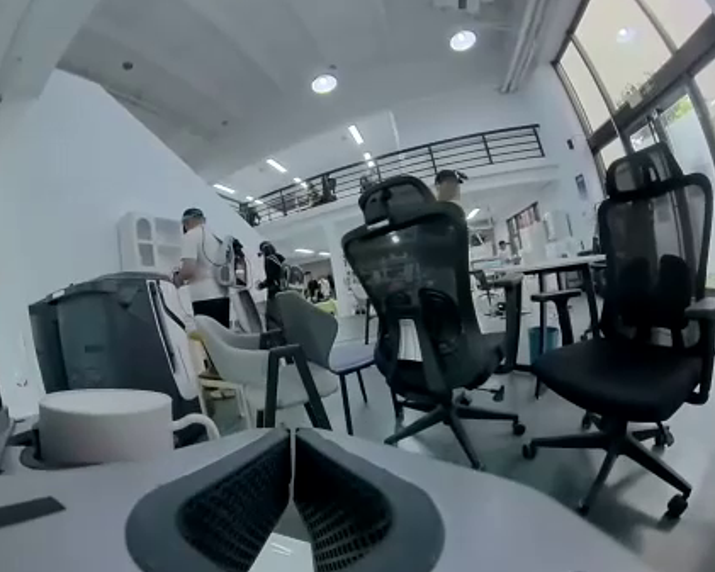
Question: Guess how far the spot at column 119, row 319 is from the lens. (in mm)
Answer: 897 millimetres

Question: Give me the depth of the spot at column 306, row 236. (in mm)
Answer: 6538 millimetres

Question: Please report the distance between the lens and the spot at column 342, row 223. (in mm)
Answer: 6136 millimetres

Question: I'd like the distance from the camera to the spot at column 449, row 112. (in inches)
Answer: 207.9 inches

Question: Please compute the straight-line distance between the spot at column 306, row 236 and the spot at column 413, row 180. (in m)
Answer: 5.932 metres

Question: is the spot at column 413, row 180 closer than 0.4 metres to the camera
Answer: no

